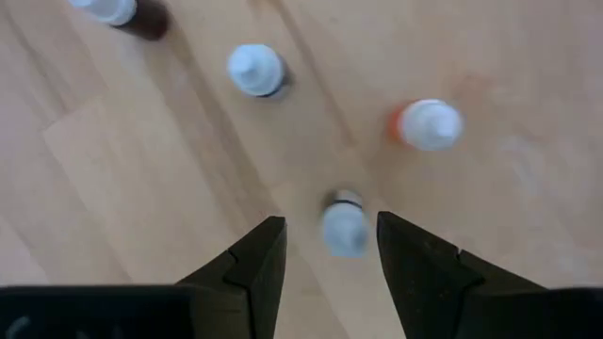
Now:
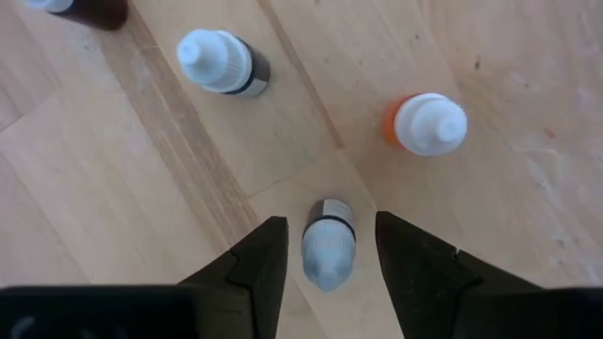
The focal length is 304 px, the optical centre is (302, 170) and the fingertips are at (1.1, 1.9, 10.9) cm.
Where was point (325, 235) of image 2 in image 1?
[342, 216]
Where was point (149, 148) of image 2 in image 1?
[181, 144]
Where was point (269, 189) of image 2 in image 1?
[288, 181]
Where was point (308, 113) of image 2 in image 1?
[324, 114]
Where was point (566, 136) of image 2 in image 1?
[541, 138]
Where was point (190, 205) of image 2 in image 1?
[216, 196]
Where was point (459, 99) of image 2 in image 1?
[454, 104]
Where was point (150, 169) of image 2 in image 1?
[181, 163]
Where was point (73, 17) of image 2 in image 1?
[125, 29]
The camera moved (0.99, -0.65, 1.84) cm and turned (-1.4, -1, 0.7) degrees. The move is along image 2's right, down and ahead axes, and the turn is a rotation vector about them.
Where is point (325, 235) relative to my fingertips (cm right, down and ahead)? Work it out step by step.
Same point in image 1: (342, 216)
Lens distortion: small
With the camera's turn undone = (342, 216) rotated by (1.4, 1, -0.7) degrees = (348, 208)
Shift in y = 208 - 235 = -27 px
Pixels from centre = 208 - 170 = 38 px
Depth = (focal length * move down - pixels from centre * move ahead) / shift = (304 * (-0.65) - 38 * 1.84) / (-27) = (-197.6 - 69.92) / (-27) = -267.52 / (-27) = 9.9 cm
Right of the camera = (x - centre x) * depth / focal length = (325 - 302) * 9.9 / 304 = 0.7 cm
Down from the camera = (y - centre y) * depth / focal length = (235 - 170) * 9.9 / 304 = 2.1 cm
From the fingertips = (right, down, depth) - fingertips = (0.7, 2.1, 9.9) - (1.1, 1.9, 10.9) = (-0.4, 0.2, -1.0) cm
Would the fingertips close on that exact spot? yes
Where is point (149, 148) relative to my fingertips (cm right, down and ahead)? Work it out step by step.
Same point in image 1: (181, 144)
Lens distortion: small
With the camera's turn undone = (181, 144) rotated by (1.4, 1, -0.7) degrees = (186, 138)
Shift in x = 186 - 149 = 37 px
Pixels from centre = 186 - 302 = -116 px
Depth = (focal length * move right - pixels from centre * move ahead) / shift = (304 * 0.99 - (-116) * 1.84) / 37 = (300.96 - (-213.44)) / 37 = 514.4 / 37 = 13.9 cm
Right of the camera = (x - centre x) * depth / focal length = (149 - 302) * 13.9 / 304 = -7.0 cm
Down from the camera = (y - centre y) * depth / focal length = (148 - 170) * 13.9 / 304 = -1.0 cm
From the fingertips = (right, down, depth) - fingertips = (-7.0, -1.0, 13.9) - (1.1, 1.9, 10.9) = (-8.1, -2.9, 3.0) cm
Would the fingertips close on that exact spot? no
